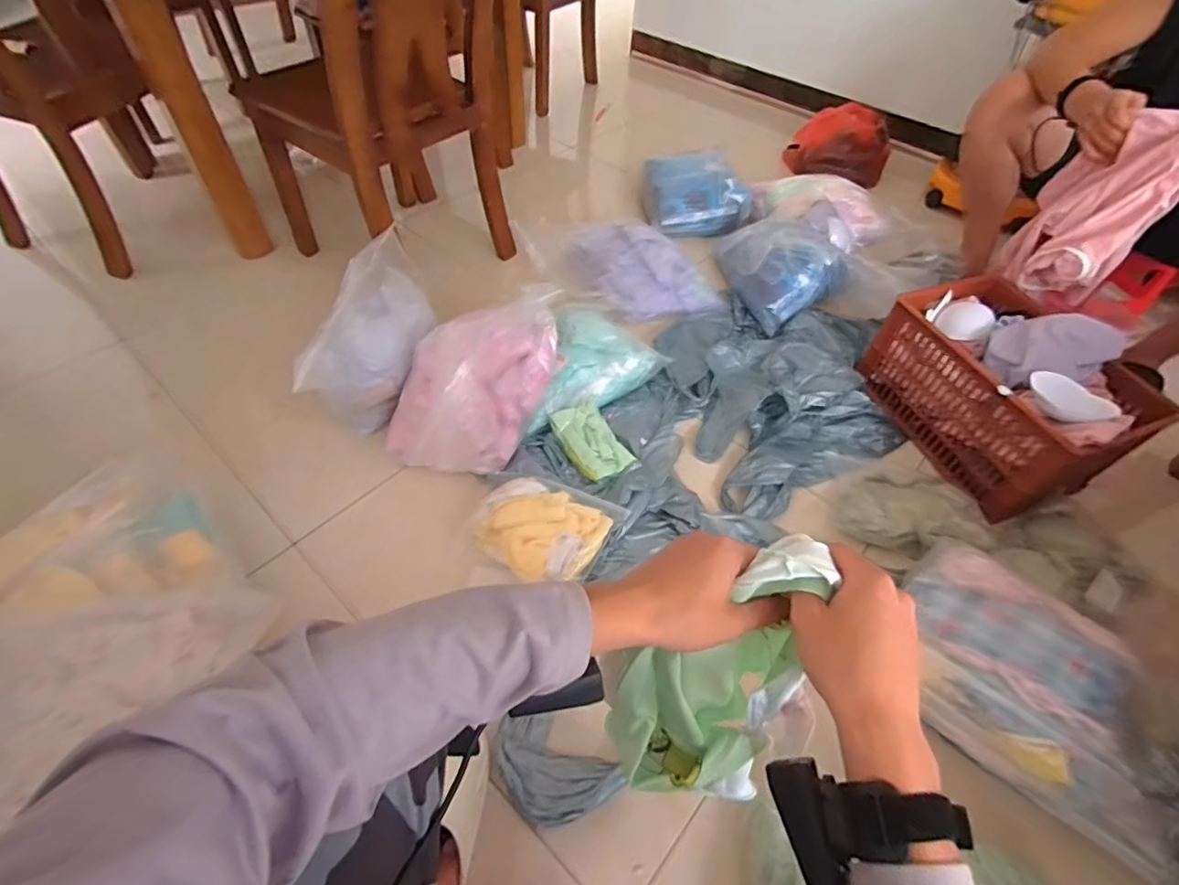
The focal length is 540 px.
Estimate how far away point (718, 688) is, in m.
0.403
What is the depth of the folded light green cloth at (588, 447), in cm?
114.2
